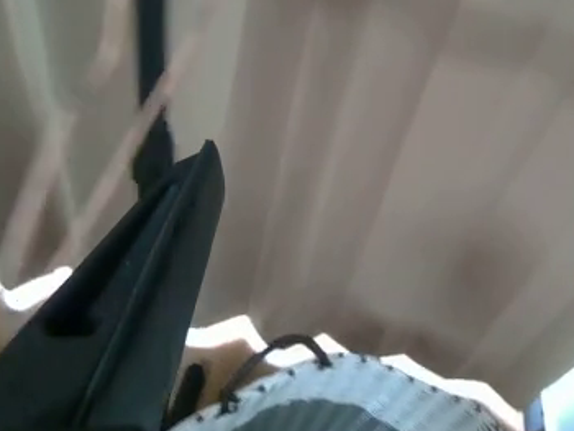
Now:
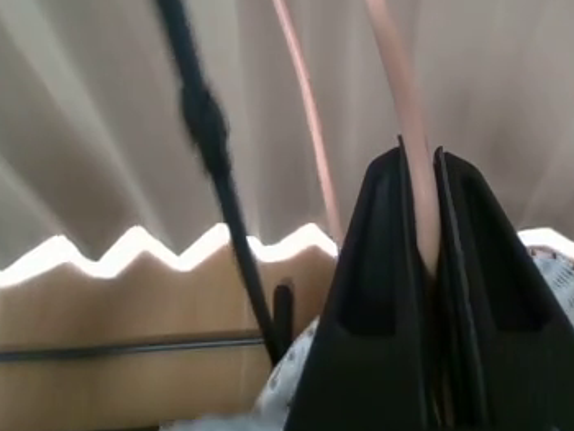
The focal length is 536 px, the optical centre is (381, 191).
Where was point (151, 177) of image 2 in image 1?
[100, 217]
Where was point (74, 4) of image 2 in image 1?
[83, 31]
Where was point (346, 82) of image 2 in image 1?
[321, 180]
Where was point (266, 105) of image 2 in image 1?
[237, 179]
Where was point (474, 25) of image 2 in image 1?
[455, 161]
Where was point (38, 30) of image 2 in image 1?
[40, 44]
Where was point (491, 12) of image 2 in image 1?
[473, 153]
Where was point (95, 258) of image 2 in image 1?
[11, 285]
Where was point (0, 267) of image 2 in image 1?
out of view
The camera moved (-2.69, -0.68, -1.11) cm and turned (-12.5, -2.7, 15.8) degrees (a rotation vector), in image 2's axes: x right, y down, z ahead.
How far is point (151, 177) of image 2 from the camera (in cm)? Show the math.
Match in image 1: (100, 217)
Lens distortion: small
With the camera's turn undone = (100, 217) rotated by (12.5, 2.7, -15.8) degrees = (133, 172)
Disparity in x = 133 - 151 = -18 px
Pixels from centre = 133 - 381 = -248 px
Depth = (focal length * move right - pixels from centre * move ahead) / disparity = (536 * (-2.69) - (-248) * (-1.11)) / (-18) = (-1441.84 - 275.28) / (-18) = -1717.12 / (-18) = 95.4 cm
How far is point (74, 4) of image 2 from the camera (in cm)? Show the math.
Match in image 1: (83, 31)
Lens distortion: small
With the camera's turn undone = (83, 31) rotated by (12.5, 2.7, -15.8) degrees = (44, -7)
Disparity in x = 44 - 74 = -30 px
Pixels from centre = 44 - 381 = -337 px
Depth = (focal length * move right - pixels from centre * move ahead) / disparity = (536 * (-2.69) - (-337) * (-1.11)) / (-30) = (-1441.84 - 374.07) / (-30) = -1815.91 / (-30) = 60.5 cm
